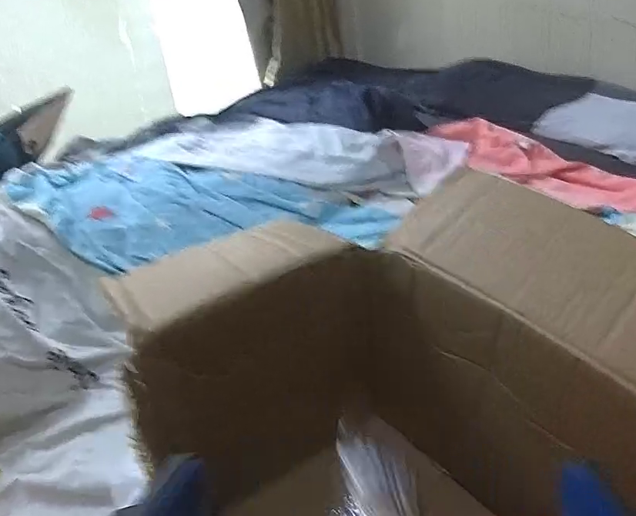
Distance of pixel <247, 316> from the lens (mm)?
approximately 259 millimeters
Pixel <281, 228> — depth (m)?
approximately 0.320 meters
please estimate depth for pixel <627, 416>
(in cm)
approximately 16.0 centimeters
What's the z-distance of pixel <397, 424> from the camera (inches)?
approximately 13.1 inches
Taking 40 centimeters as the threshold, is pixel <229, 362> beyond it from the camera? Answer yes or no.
no
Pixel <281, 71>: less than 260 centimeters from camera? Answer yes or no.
yes
